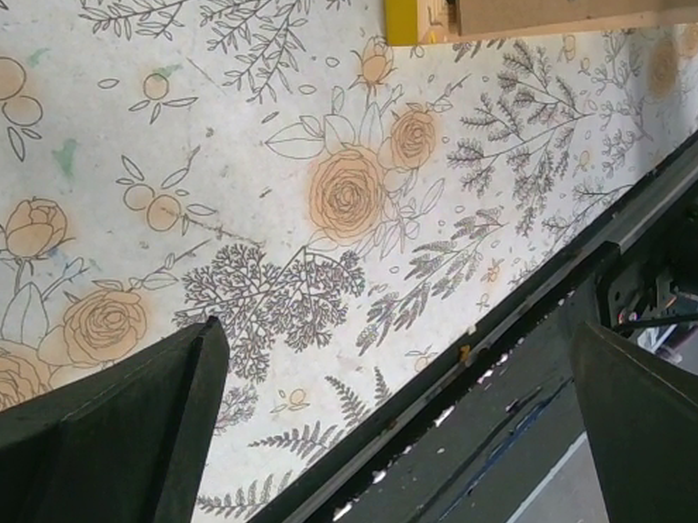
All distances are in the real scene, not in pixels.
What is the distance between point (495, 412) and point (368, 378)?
0.11 metres

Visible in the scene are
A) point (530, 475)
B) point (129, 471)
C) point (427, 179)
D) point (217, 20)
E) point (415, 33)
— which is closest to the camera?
point (129, 471)

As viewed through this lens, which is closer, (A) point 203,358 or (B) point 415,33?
(A) point 203,358

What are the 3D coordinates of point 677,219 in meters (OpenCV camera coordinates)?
(0.240, -0.031, 0.421)

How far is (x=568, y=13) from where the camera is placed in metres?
0.28

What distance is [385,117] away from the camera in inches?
10.18

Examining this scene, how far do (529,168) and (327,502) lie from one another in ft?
0.66

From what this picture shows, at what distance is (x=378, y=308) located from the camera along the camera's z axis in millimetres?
284

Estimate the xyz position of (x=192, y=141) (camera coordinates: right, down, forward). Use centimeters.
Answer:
(-5.3, -4.1, 21.4)

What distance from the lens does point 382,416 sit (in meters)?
0.31

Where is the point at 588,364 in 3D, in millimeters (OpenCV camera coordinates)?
(54, 23, 131)

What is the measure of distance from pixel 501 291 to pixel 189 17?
21.4 centimetres

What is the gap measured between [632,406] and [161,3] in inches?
7.07

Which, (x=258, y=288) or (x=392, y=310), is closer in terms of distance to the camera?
(x=258, y=288)

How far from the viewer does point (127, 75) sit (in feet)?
0.64

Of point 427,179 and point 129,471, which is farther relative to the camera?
point 427,179

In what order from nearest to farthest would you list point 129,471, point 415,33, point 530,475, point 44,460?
point 44,460 → point 129,471 → point 415,33 → point 530,475

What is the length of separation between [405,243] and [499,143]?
0.08 metres

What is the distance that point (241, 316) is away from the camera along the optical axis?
243 mm

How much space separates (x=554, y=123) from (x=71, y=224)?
0.25m

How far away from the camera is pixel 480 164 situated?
11.82 inches

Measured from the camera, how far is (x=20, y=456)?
2.94 inches

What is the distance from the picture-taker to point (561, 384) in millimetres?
395
